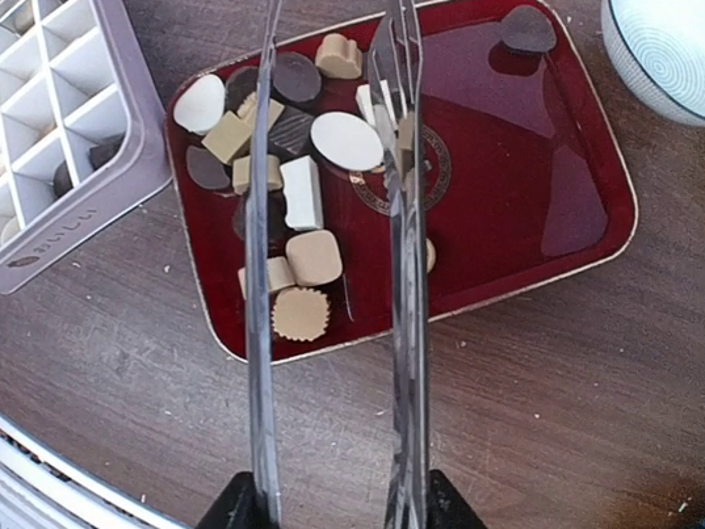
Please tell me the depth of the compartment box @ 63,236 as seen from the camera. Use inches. 9.0 inches
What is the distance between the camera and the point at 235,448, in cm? 23.8 centimeters
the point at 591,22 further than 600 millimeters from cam no
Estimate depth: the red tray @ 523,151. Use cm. 23.3 centimeters
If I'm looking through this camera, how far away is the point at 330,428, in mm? 235 millimeters
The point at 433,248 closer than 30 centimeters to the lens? yes
